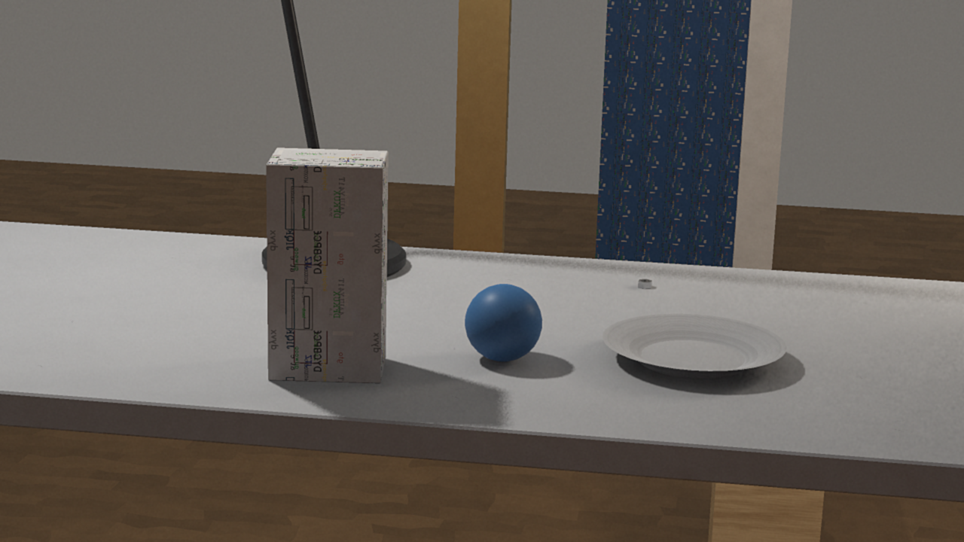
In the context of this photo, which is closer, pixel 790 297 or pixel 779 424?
pixel 779 424

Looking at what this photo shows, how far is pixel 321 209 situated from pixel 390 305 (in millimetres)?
269

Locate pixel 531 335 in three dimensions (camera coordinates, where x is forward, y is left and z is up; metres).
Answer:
(1.409, -0.042, -0.054)

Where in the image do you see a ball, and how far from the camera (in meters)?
(503,322), 1.397 meters

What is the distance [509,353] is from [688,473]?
0.213m

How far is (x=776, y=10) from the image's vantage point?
2.983 metres

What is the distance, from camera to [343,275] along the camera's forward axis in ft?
4.419

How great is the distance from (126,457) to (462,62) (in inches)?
46.01

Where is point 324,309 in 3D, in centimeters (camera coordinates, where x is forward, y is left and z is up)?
(135.5, 12.8, -3.1)

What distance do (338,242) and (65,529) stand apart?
2.057m

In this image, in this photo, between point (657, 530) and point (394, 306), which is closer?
point (394, 306)

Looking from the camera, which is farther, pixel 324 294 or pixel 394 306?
pixel 394 306

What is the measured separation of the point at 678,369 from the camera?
54.24 inches

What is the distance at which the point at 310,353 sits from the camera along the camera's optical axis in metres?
1.365

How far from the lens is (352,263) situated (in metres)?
1.344

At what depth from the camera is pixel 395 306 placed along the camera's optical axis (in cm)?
158.2

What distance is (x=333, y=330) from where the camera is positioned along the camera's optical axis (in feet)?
4.461

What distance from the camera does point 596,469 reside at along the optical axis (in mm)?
1276
